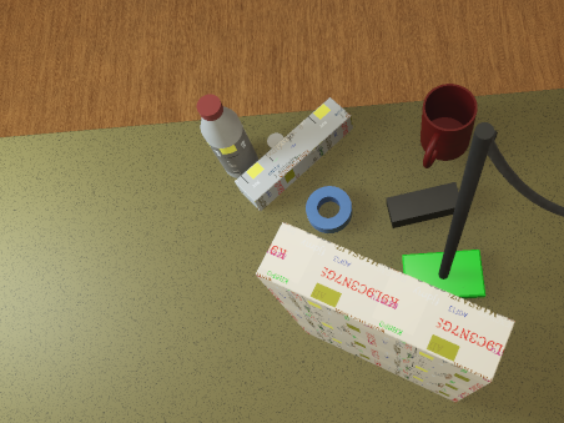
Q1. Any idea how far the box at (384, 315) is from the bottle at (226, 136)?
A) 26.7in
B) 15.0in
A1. B) 15.0in

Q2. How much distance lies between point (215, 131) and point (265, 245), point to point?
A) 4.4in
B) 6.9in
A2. B) 6.9in

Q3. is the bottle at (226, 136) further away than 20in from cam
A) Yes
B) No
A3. A) Yes

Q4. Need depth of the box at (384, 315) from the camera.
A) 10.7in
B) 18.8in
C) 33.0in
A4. B) 18.8in

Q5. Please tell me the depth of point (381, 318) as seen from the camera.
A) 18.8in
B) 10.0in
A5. A) 18.8in

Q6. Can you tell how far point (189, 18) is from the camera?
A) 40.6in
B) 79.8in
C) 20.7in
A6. B) 79.8in

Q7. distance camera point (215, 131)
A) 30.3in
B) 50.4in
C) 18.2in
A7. A) 30.3in

